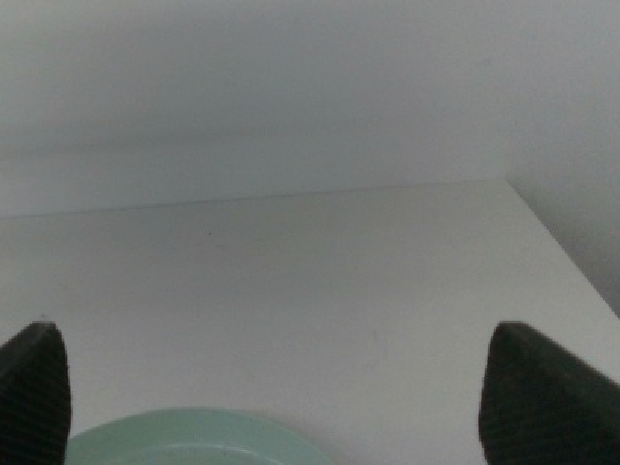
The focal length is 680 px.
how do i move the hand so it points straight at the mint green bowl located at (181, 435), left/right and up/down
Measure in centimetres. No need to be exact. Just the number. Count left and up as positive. (4, -17)
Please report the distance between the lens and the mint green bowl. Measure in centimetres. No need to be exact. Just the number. 36
